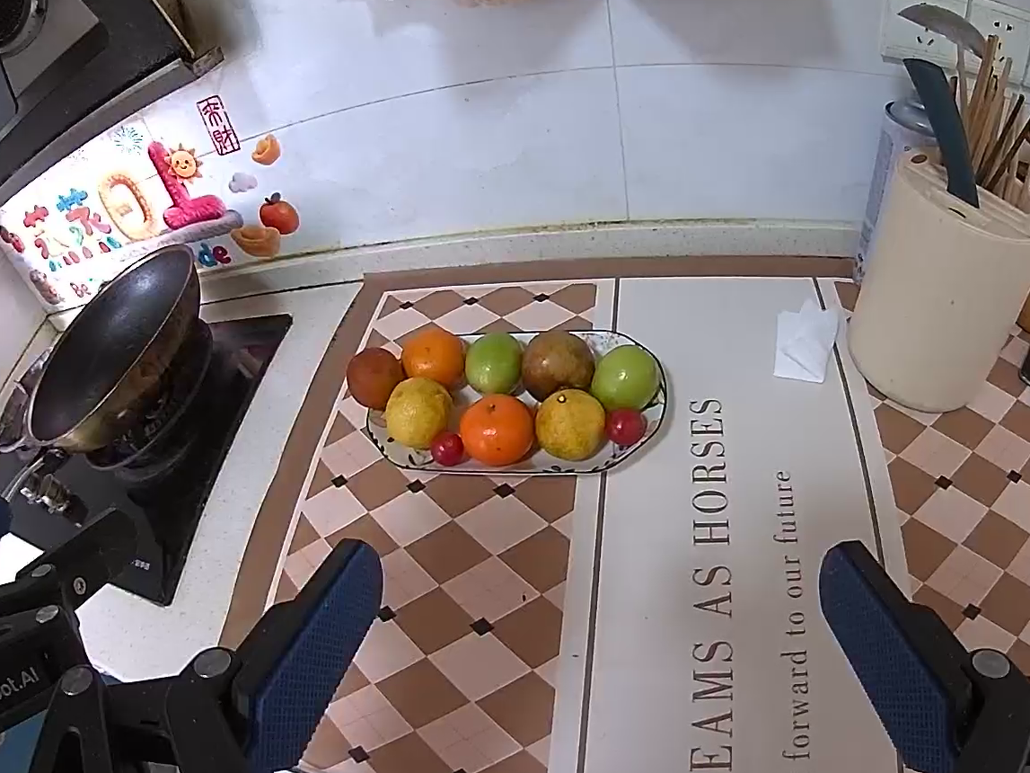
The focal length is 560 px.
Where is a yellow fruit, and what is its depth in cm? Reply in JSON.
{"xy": [418, 411], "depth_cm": 44.6}
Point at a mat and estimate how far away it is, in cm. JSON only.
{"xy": [692, 587], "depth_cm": 39.3}
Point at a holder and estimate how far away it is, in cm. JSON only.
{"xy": [948, 308], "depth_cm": 37.7}
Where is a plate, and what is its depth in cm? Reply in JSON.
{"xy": [387, 448], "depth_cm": 47.1}
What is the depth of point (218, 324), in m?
0.664
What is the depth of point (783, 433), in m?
0.469
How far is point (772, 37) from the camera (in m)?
0.425
